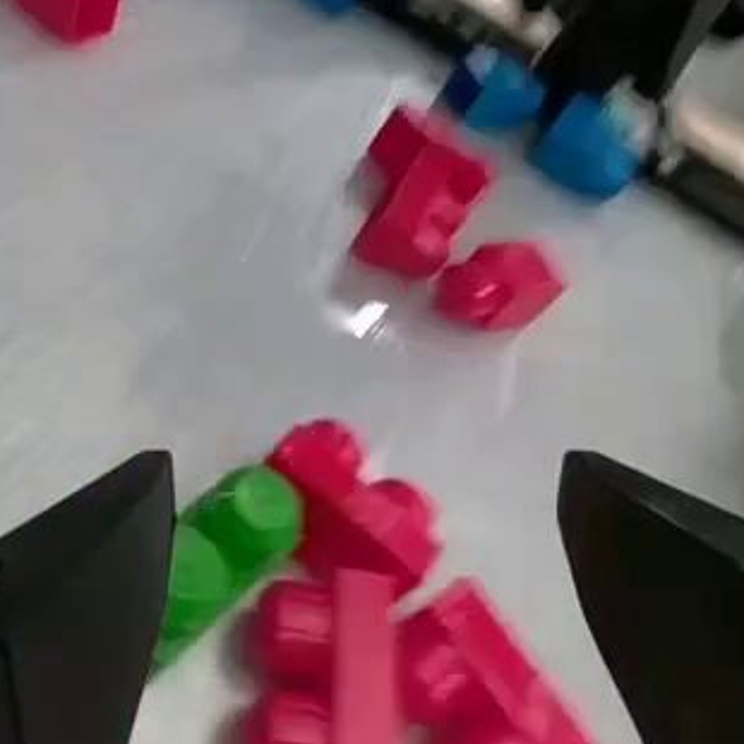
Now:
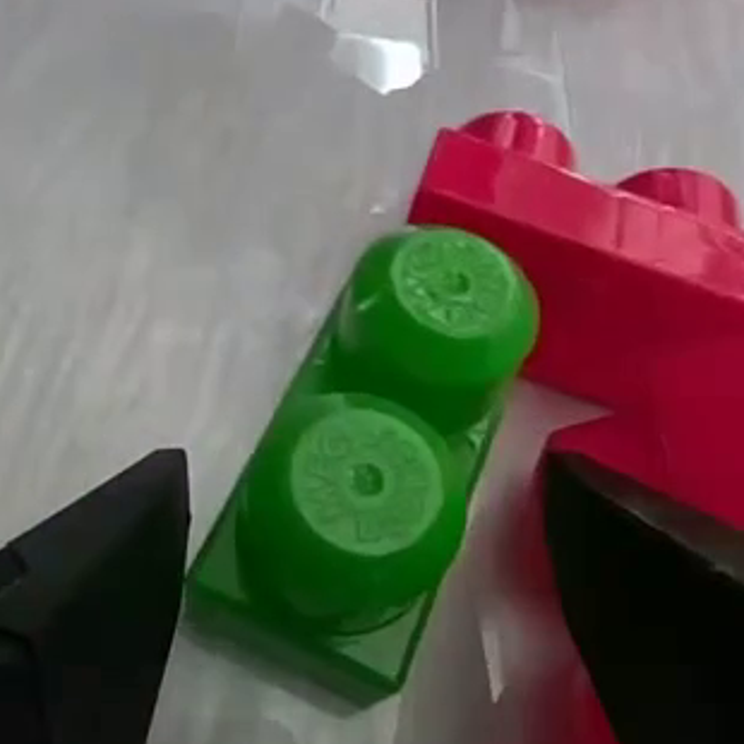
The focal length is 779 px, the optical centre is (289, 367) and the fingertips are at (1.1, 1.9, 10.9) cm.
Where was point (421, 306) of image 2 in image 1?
[248, 509]
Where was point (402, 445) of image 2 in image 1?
[211, 561]
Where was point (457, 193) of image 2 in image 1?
[291, 461]
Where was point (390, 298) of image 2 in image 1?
[234, 501]
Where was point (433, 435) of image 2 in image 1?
[230, 565]
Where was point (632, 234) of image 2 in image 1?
[367, 510]
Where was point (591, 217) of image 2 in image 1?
[351, 495]
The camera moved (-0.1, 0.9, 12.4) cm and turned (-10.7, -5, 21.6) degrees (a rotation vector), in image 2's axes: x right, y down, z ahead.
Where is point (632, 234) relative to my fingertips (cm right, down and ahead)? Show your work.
Match in image 1: (367, 510)
Lens distortion: small
Corrected for the turn = (367, 510) rotated by (10.7, 5, -21.6) degrees = (454, 316)
Parallax in x = 454 - 632 = -178 px
Pixels from centre = 454 - 289 = 165 px
Depth = (focal length · move right - pixels from centre · move ahead) / parallax = (779 · (-0.1) - 165 · 12.4) / (-178) = (-77.9 - 2046) / (-178) = -2123.9 / (-178) = 11.9 cm
Right of the camera = (x - centre x) · depth / focal length = (632 - 289) · 11.9 / 779 = 5.2 cm
Down from the camera = (y - centre y) · depth / focal length = (234 - 367) · 11.9 / 779 = -2.0 cm
From the fingertips = (right, down, depth) - fingertips = (5.2, -2.0, 11.9) - (1.1, 1.9, 10.9) = (4.1, -3.9, 1.0) cm
If I closed now, would that point be between the fingertips? no
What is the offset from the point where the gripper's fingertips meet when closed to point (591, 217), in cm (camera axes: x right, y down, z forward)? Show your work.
Match in image 1: (351, 495)
Lens distortion: small
Corrected for the turn = (351, 495) rotated by (10.7, 5, -21.6) degrees = (434, 308)
Parallax in x = 434 - 591 = -157 px
Pixels from centre = 434 - 289 = 145 px
Depth = (focal length · move right - pixels from centre · move ahead) / parallax = (779 · (-0.1) - 145 · 12.4) / (-157) = (-77.9 - 1798) / (-157) = -1875.9 / (-157) = 11.9 cm
Right of the camera = (x - centre x) · depth / focal length = (591 - 289) · 11.9 / 779 = 4.6 cm
Down from the camera = (y - centre y) · depth / focal length = (217 - 367) · 11.9 / 779 = -2.3 cm
From the fingertips = (right, down, depth) - fingertips = (4.6, -2.3, 11.9) - (1.1, 1.9, 10.9) = (3.5, -4.2, 1.0) cm
If I closed now, would that point be between the fingertips? no
